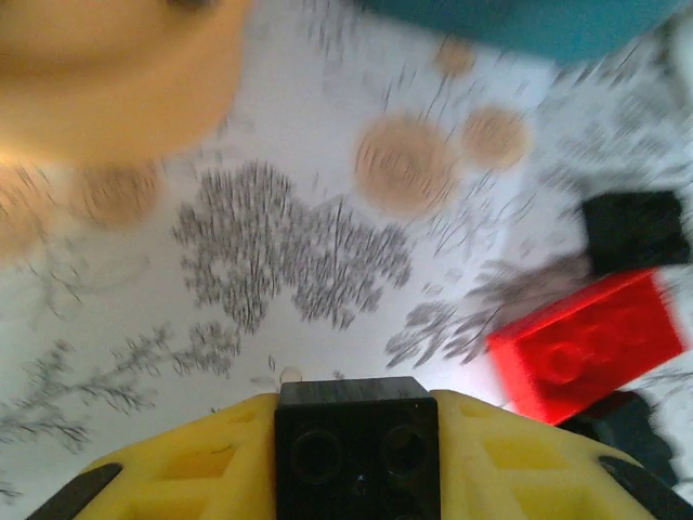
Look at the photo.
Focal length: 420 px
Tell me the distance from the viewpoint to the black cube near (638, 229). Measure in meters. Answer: about 0.16 meters
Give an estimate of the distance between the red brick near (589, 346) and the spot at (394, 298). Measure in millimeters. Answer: about 69 millimeters
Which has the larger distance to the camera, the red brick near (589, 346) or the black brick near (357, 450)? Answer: the red brick
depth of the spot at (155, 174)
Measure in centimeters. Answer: about 15 centimeters
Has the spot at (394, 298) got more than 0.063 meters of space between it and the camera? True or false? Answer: true
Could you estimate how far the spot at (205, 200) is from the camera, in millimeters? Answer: about 151 millimeters
